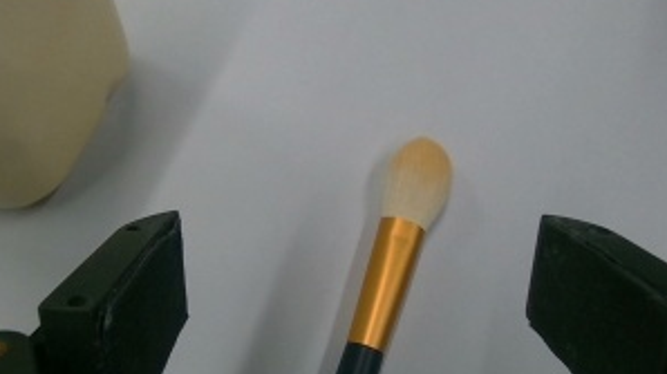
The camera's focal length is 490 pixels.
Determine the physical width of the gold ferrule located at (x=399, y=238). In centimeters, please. 1.3 centimeters
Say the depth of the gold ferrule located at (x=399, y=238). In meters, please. 0.164 meters
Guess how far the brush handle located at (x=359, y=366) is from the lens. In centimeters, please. 14.9 centimeters
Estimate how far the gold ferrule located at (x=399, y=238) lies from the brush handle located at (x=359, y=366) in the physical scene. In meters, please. 0.045 meters
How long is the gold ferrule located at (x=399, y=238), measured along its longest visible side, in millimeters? 44 millimeters
